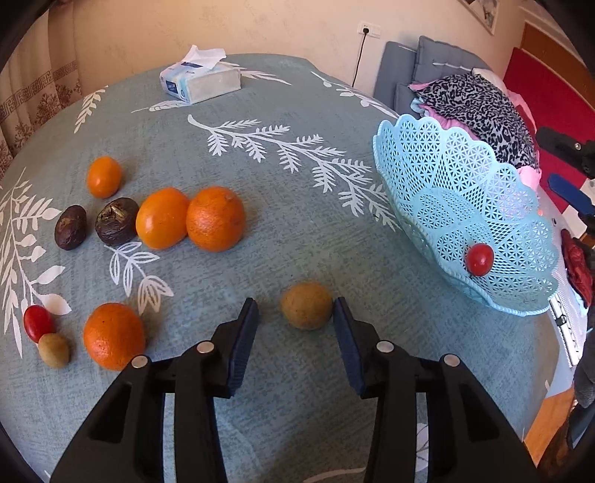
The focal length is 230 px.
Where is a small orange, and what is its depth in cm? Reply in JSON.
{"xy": [104, 176], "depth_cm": 14.1}
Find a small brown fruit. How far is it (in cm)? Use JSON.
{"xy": [306, 305], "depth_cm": 11.1}
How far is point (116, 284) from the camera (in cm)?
11.9
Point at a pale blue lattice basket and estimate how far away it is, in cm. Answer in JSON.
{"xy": [446, 193], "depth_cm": 20.4}
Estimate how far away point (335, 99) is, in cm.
30.8
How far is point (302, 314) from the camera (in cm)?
11.1
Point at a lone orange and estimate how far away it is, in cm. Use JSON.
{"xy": [113, 336], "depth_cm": 7.8}
